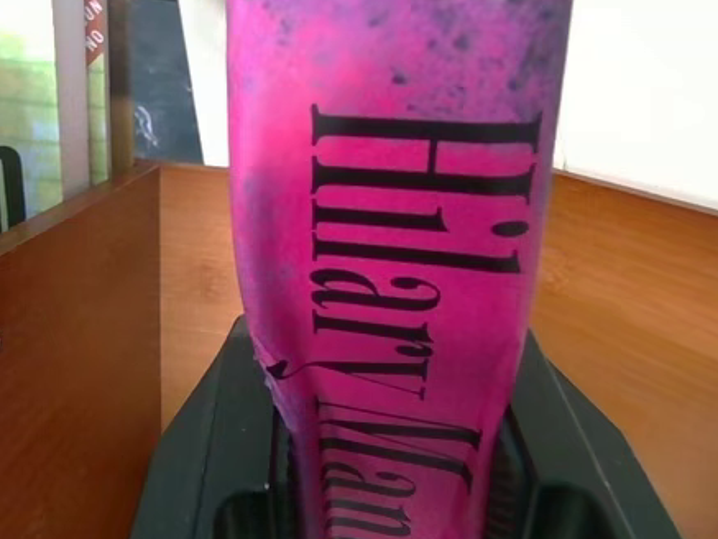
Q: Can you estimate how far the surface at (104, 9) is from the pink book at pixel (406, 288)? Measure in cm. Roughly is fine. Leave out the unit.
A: 20
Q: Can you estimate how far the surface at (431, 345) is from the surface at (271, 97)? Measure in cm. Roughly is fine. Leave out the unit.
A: 3
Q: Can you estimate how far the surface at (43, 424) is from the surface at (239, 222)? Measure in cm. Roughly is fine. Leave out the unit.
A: 17
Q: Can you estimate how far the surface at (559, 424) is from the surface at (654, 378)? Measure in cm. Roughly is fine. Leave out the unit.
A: 26
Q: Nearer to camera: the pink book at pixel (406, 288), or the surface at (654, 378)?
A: pink book at pixel (406, 288)
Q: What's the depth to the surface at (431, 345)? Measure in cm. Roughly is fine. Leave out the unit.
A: 6
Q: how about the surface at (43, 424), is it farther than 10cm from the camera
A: Yes.
